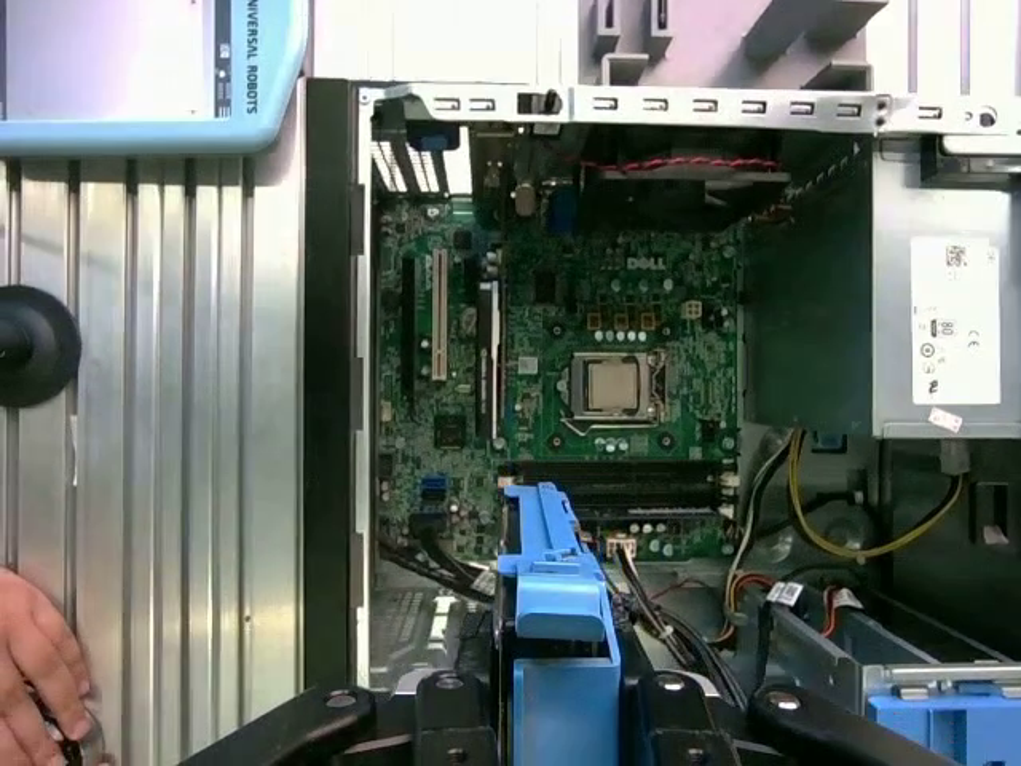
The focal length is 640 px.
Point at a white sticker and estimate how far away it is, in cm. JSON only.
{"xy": [954, 270], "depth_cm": 29.4}
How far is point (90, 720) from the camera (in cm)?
42.8
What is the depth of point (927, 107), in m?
0.280
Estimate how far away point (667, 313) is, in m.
0.431
